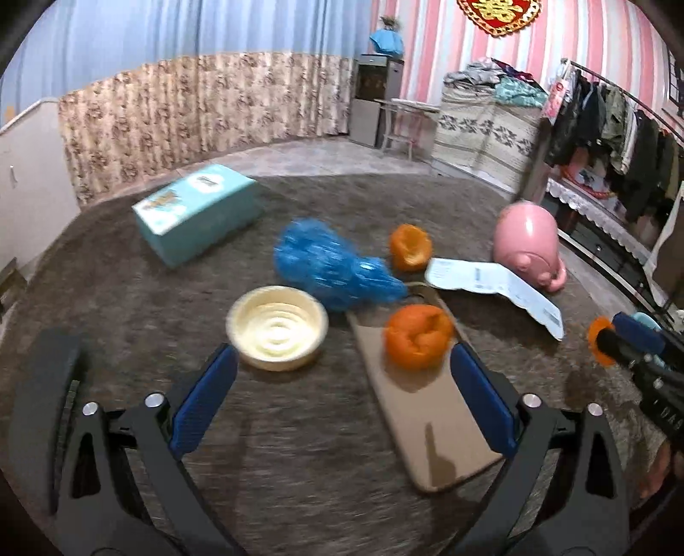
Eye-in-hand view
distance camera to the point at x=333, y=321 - 7.3 inches
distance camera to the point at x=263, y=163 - 74.4 inches
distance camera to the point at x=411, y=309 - 6.3 inches
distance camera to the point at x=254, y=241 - 9.5 inches
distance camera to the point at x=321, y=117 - 95.6 inches
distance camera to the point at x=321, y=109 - 92.8 inches
